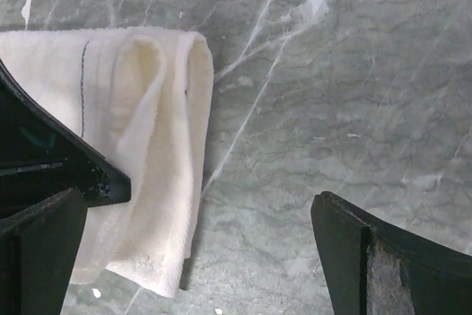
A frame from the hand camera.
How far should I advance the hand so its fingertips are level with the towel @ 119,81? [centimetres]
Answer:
Approx. 9.5 cm.
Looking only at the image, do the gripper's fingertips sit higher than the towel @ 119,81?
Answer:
No.
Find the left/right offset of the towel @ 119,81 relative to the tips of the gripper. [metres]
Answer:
Left 0.049 m.
